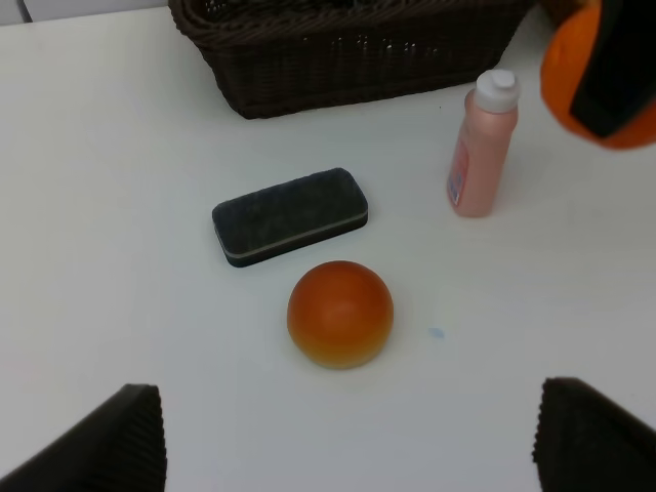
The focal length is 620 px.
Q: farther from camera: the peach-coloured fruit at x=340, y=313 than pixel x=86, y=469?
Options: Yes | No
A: Yes
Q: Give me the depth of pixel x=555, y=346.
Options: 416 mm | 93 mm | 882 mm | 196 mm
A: 416 mm
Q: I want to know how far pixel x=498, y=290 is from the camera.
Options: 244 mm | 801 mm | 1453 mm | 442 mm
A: 442 mm
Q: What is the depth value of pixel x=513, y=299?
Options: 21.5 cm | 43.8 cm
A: 43.8 cm
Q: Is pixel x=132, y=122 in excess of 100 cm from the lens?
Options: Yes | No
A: No
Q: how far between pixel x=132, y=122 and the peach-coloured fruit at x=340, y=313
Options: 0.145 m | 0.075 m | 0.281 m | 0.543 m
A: 0.281 m
